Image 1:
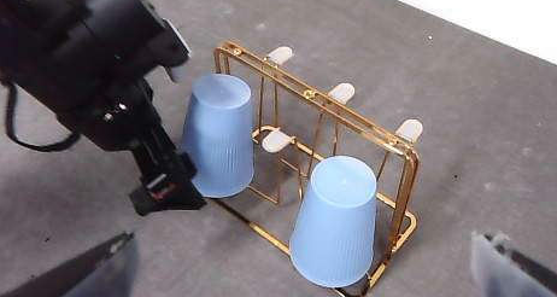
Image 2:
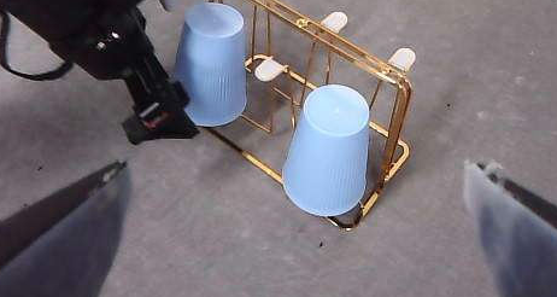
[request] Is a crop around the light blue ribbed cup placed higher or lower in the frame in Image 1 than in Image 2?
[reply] lower
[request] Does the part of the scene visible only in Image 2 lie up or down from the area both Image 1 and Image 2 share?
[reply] down
